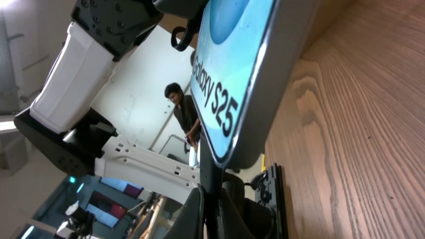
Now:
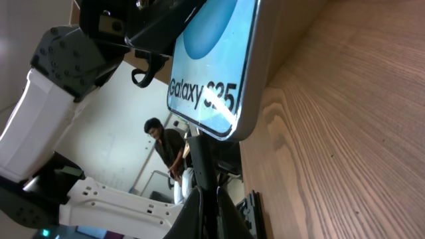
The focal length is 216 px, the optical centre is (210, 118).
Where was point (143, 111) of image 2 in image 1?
[164, 76]
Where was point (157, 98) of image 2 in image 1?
[179, 63]
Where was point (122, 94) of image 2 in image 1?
[145, 56]
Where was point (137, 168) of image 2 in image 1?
[156, 130]
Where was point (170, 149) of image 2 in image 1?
[188, 115]
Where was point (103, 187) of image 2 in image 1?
[134, 146]
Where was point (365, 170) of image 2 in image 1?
[408, 156]
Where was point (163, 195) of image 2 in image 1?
[178, 158]
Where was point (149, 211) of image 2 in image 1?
[177, 173]
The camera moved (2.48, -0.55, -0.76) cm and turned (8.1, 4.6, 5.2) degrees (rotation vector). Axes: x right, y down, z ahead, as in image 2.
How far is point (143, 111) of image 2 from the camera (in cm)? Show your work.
Match in image 1: (164, 76)
Lens distortion: small
With the camera's turn undone = (164, 76) rotated by (-8.1, -4.6, -5.2) degrees = (144, 112)
Disparity in x = 144 - 143 = 1 px, too small to triangulate
Depth by eye ~ 296.1 cm
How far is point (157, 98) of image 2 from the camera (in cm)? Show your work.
Match in image 1: (179, 63)
Lens distortion: small
With the camera's turn undone = (179, 63) rotated by (-8.1, -4.6, -5.2) degrees = (159, 98)
Disparity in x = 159 - 157 = 2 px, too small to triangulate
Depth by eye ~ 292.1 cm
